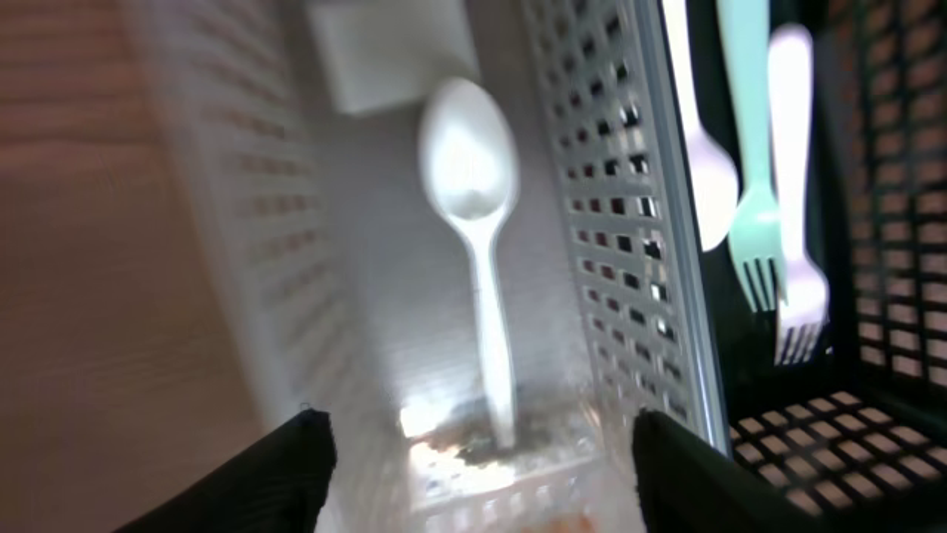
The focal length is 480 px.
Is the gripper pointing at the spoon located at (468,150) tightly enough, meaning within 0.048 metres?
Yep.

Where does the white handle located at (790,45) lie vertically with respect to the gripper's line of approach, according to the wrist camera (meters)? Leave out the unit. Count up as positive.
0.068

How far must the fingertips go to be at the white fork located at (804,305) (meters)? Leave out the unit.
0.207

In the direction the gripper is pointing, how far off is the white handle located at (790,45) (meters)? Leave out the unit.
0.159

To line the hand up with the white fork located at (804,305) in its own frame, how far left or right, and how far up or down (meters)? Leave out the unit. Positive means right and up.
(0.157, -0.045)

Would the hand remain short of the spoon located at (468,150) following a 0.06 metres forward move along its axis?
Yep.

